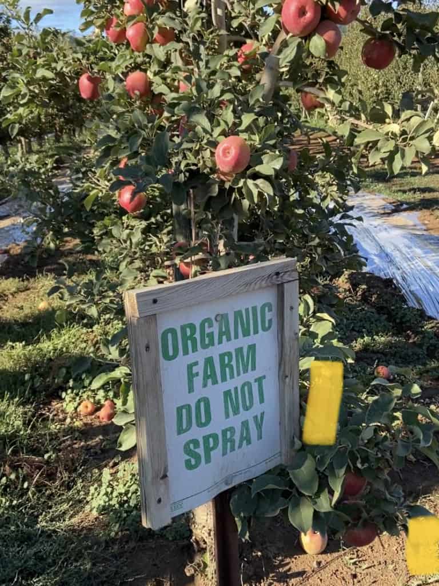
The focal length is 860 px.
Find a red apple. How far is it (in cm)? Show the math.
Position in the image: (232, 154)
Edge pixels: (224, 172), (240, 137)
Apparent size = sqrt((240 - 224)^2 + (172 - 137)^2) = 38 px
Actual size ≈ 8.2 cm
Depth = focal length * actual size / apparent size = 860 * 8.2 / 38 = 185.6 cm
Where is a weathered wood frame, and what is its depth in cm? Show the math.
Position in the image: (150, 364)
Edge pixels: (143, 523), (270, 261)
Apparent size = sqrt((270 - 143)^2 + (523 - 261)^2) = 291 px
Actual size ≈ 53.6 cm
Depth = focal length * actual size / apparent size = 860 * 53.6 / 291 = 158.4 cm
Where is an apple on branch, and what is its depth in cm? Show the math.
Position in the image: (330, 37)
Edge pixels: (325, 20), (334, 54)
Apparent size = sqrt((334 - 325)^2 + (54 - 20)^2) = 35 px
Actual size ≈ 7.7 cm
Depth = focal length * actual size / apparent size = 860 * 7.7 / 35 = 189.2 cm
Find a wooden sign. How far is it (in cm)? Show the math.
Position in the image: (214, 383)
Edge pixels: (167, 523), (244, 268)
Apparent size = sqrt((244 - 167)^2 + (523 - 268)^2) = 266 px
Actual size ≈ 51.1 cm
Depth = focal length * actual size / apparent size = 860 * 51.1 / 266 = 165.2 cm
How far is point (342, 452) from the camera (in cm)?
166.9
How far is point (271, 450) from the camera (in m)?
1.76
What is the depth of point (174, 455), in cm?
161.0
